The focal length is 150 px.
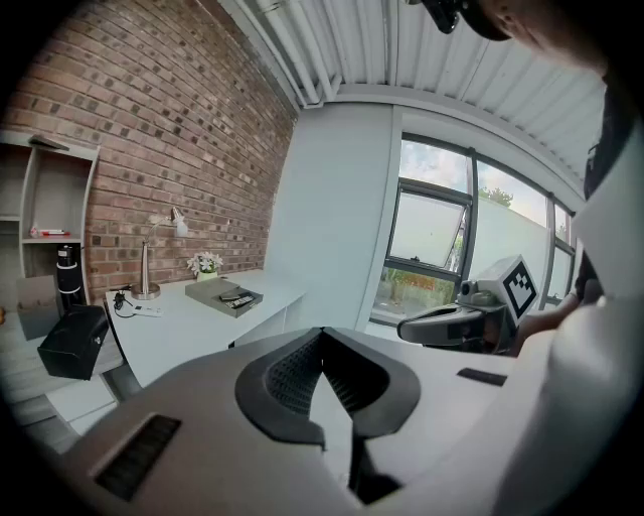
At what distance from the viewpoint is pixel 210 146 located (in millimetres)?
689

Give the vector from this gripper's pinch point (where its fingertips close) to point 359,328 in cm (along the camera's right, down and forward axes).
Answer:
(35.7, 60.0, 116.7)

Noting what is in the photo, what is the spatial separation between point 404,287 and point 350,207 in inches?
46.64

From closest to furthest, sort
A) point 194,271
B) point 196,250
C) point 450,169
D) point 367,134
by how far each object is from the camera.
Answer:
point 194,271
point 196,250
point 367,134
point 450,169

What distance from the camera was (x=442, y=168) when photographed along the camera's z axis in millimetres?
1338

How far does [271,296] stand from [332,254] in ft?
2.190

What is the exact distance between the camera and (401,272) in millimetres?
1693

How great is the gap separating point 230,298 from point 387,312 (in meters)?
1.742

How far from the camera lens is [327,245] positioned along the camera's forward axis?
1358 mm

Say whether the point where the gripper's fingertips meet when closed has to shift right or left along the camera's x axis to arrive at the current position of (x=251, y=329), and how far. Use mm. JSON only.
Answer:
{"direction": "left", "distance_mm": 275}

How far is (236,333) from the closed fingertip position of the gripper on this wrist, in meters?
0.537

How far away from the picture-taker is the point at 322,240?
1.370m

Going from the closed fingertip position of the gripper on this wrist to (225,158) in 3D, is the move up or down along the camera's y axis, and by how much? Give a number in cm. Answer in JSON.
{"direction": "up", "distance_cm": 70.3}

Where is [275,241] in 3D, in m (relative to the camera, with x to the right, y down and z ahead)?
(-0.448, -0.147, 1.507)

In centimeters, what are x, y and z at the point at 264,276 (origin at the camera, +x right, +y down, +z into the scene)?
(-47.8, 18.0, 126.9)

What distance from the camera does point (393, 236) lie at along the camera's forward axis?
1.644 m

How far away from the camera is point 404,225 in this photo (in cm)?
160.8

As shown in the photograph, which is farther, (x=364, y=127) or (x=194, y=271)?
(x=364, y=127)

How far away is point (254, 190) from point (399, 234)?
1577 mm

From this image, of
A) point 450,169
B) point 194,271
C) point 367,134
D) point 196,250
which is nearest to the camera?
point 194,271

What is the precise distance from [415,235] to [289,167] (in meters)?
1.579

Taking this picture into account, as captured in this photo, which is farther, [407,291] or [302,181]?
[407,291]

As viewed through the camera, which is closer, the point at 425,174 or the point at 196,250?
the point at 196,250

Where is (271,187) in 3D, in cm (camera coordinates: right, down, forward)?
(-46.7, -65.9, 136.9)

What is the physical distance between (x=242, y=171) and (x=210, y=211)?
39.1 centimetres

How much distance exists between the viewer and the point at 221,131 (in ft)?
2.334

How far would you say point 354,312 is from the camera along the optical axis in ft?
4.257
